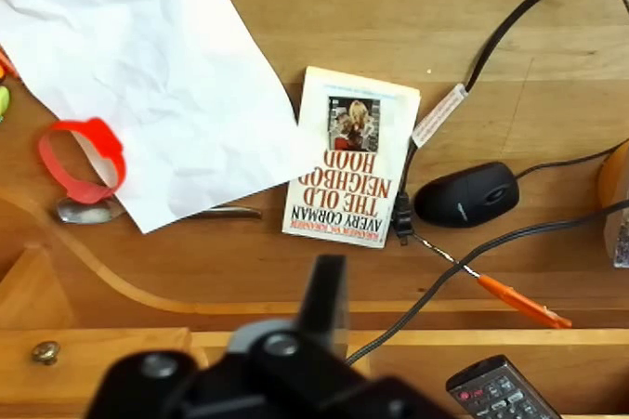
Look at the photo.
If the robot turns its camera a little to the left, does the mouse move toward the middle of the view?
No.

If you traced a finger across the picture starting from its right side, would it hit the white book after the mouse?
Yes.

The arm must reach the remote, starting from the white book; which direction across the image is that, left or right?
Right.

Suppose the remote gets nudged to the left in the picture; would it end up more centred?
Yes.

